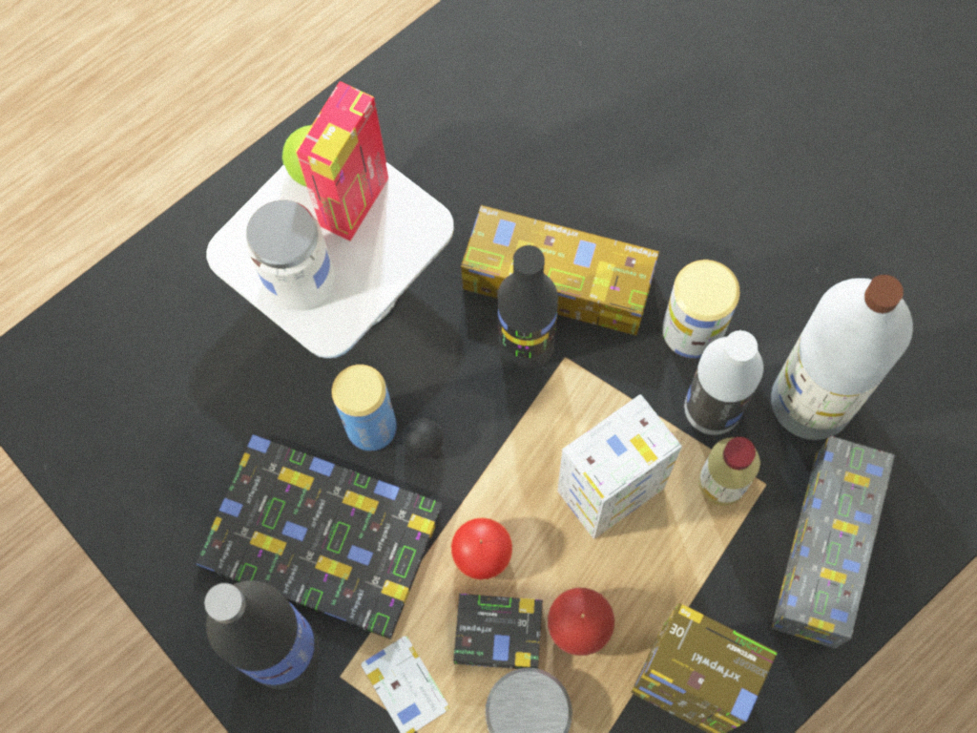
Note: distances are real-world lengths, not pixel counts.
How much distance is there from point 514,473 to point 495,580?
0.377 feet

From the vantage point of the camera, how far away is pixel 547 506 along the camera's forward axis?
145.7 centimetres

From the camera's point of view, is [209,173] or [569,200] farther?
[209,173]

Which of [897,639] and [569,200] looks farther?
[897,639]

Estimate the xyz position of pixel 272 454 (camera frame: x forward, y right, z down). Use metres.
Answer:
(1.461, -0.227, 0.093)

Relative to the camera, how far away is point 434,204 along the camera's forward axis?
1.452 meters

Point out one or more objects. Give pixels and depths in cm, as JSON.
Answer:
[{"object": "book", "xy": [321, 535], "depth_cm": 143.2}]

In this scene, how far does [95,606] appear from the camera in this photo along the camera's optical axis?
7.223ft

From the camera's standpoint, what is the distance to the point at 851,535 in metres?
1.367

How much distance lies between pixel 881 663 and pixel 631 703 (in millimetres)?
899

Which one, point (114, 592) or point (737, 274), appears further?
point (114, 592)

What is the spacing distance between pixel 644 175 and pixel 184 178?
1124mm

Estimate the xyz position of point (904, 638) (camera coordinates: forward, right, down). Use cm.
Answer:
(216.2, 64.7, 42.3)

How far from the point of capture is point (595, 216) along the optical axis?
156.4 cm

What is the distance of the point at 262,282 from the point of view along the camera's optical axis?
4.507 feet

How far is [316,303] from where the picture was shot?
1405mm

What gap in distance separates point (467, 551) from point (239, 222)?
415mm

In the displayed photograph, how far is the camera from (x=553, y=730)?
4.425 feet
